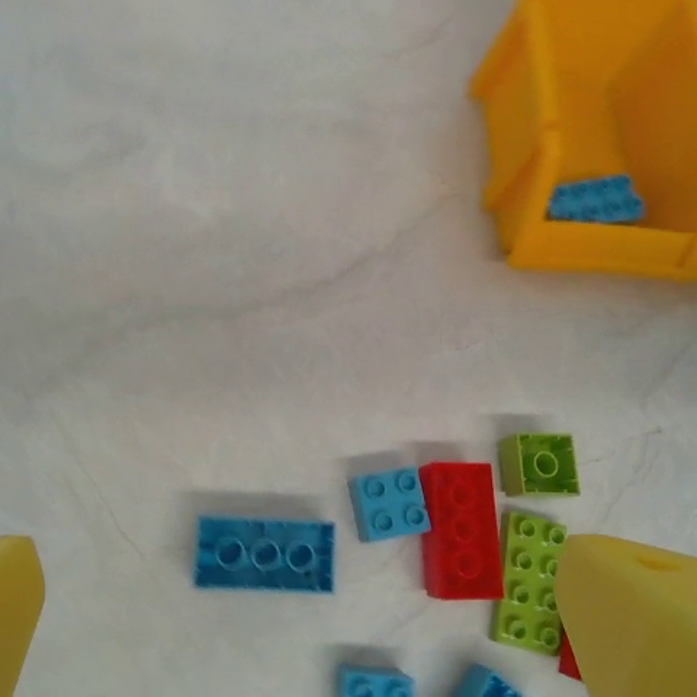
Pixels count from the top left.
**Question:** In a horizontally flipped copy of this photo, which side would the blue brick at (246, 552) be on compared with the blue lego at (386, 500), right or left?
**Answer:** right

**Question:** If I slice the image with a vertical cut through the gripper, which piece, left or right, would not contain the blue lego at (386, 500)?
**Answer:** left

**Question:** If the robot exchanged the positions of the blue brick at (246, 552) and the lime brick at (536, 461), would the blue brick at (246, 552) appear on the left or right of the lime brick at (536, 461)?
**Answer:** right

**Question:** In a top-bottom mirrored copy of this photo, which side shows the lime brick at (536, 461), right or left?
**Answer:** right

